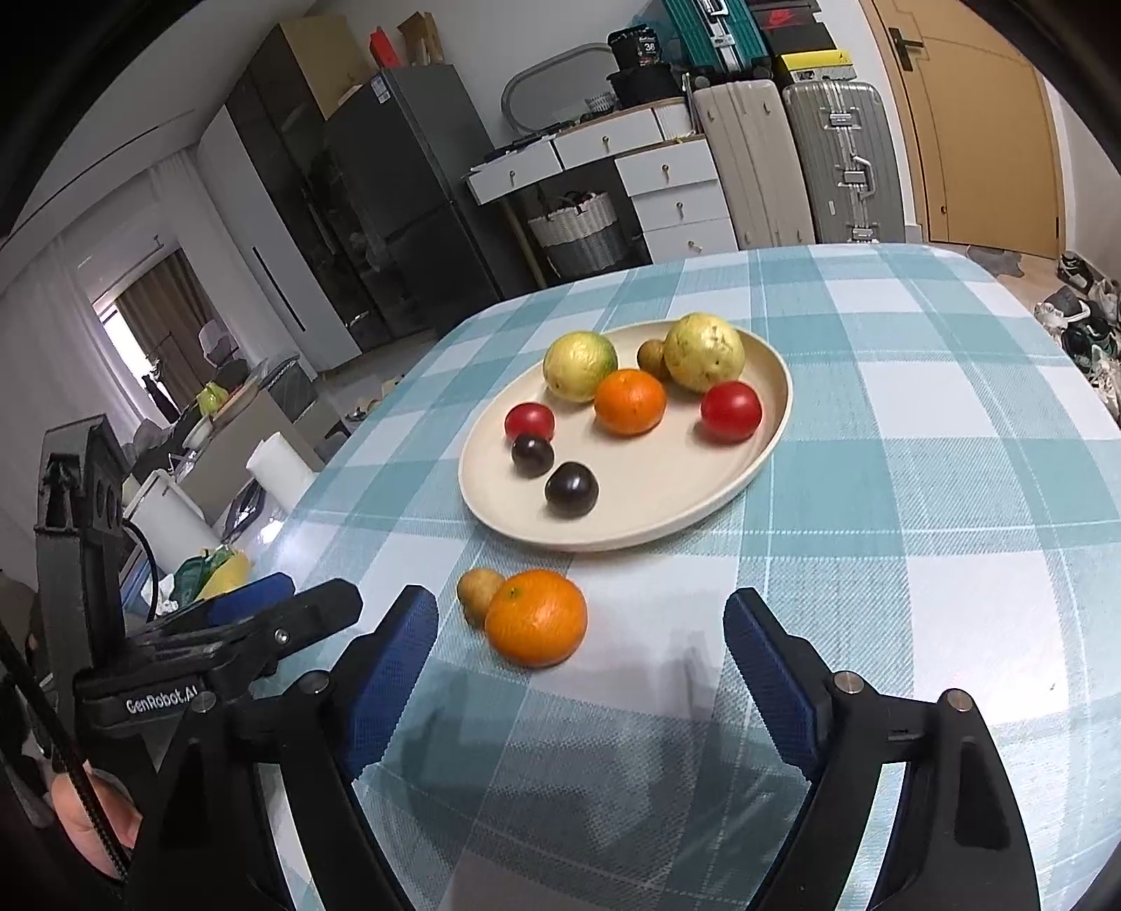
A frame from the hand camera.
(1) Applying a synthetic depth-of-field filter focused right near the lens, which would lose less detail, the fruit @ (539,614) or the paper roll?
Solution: the fruit
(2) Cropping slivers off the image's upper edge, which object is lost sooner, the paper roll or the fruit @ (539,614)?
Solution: the paper roll
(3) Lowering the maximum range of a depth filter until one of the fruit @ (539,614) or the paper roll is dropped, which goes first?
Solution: the paper roll
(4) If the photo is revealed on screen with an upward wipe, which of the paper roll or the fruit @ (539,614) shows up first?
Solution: the fruit
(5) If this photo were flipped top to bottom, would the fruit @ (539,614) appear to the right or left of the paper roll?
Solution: right
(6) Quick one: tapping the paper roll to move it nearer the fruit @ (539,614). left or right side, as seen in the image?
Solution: left
